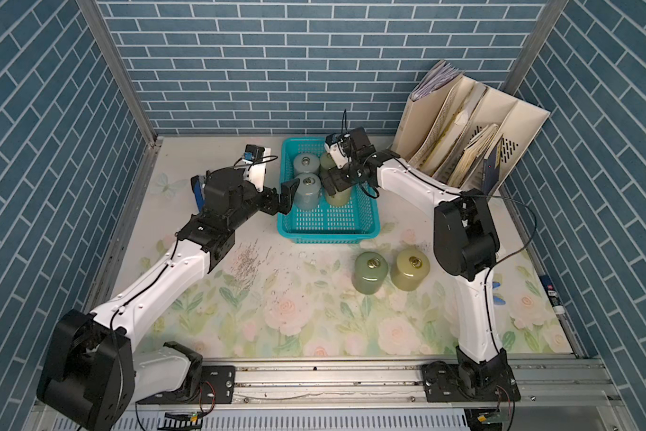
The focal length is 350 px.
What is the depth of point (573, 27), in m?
0.865
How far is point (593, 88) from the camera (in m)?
0.800
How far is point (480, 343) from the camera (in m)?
0.635
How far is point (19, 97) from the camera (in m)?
0.688
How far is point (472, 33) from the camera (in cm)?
98.2
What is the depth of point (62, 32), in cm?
82.1
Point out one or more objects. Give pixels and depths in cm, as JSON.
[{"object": "dark green tea canister", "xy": [368, 272], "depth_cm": 84.0}, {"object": "yellow tea canister", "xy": [341, 197], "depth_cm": 102.7}, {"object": "yellow-green tea canister", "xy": [409, 270], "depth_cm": 83.9}, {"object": "teal plastic basket", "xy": [290, 148], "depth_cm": 108.7}, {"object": "aluminium front rail", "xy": [262, 402], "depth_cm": 73.5}, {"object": "dark blue booklet", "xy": [490, 176], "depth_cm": 97.8}]
